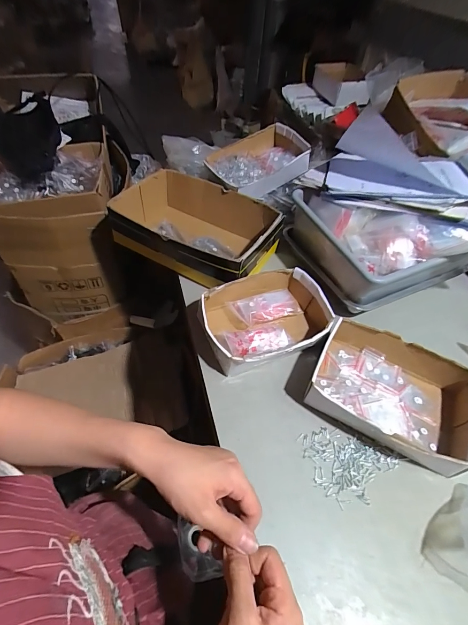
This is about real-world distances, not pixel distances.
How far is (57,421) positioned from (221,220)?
2.076 ft

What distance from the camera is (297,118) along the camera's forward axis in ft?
4.847

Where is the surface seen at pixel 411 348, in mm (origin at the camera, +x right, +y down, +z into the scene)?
(311, 64, 585)

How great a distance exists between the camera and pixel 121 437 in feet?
1.065

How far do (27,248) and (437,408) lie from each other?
987 mm

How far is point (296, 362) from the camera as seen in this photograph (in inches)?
23.76

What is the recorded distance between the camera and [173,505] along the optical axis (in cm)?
29.8

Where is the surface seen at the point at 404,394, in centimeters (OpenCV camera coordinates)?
(29.5, 14.2, 57.7)

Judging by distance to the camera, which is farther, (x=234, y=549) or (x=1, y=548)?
(x=234, y=549)

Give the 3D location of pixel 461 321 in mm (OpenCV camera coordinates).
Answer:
(481, 19, 709)

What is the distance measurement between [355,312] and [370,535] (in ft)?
1.237

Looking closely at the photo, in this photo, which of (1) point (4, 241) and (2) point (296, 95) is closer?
(1) point (4, 241)

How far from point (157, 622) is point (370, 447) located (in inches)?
14.21

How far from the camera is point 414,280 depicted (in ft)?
2.226

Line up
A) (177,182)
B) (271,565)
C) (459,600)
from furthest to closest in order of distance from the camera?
(177,182)
(459,600)
(271,565)

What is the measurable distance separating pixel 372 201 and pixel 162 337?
0.754 metres

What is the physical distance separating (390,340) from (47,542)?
56.8 cm

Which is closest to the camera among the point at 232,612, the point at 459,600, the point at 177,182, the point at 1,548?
the point at 1,548

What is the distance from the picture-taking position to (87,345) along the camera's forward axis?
1100mm

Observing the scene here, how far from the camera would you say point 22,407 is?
34.6 centimetres

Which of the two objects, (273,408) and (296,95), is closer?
(273,408)

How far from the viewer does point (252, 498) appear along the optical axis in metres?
0.325

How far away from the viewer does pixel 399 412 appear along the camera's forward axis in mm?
544
